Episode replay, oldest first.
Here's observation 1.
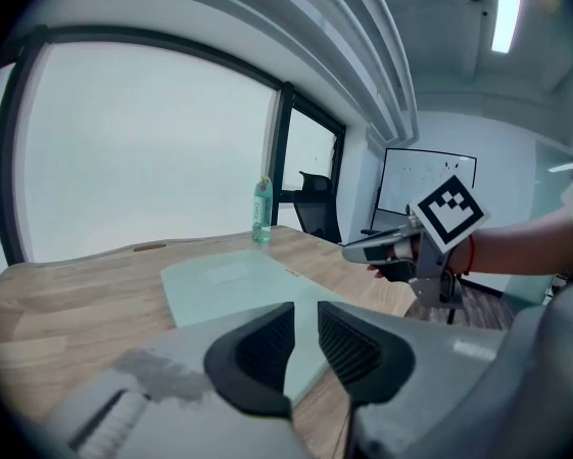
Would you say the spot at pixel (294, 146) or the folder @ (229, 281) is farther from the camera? spot at pixel (294, 146)
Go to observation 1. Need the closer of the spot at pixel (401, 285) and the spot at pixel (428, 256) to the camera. spot at pixel (428, 256)
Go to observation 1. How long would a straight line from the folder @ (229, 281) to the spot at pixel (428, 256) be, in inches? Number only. 12.0
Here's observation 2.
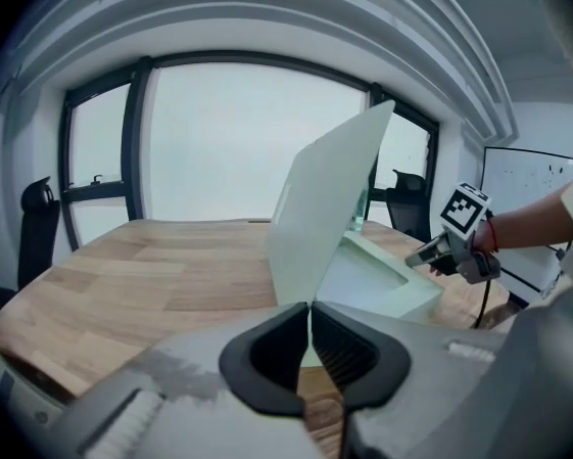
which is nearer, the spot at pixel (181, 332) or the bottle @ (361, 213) spot at pixel (181, 332)
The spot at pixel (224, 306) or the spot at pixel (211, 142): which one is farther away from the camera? spot at pixel (211, 142)
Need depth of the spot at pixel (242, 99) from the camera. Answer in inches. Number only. 30.7
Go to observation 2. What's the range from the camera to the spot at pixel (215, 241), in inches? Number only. 18.8
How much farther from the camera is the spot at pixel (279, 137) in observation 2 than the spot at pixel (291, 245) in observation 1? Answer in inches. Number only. 10.3
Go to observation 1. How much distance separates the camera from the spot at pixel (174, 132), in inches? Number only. 25.4
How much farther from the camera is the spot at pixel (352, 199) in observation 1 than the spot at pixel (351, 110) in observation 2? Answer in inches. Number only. 25.9
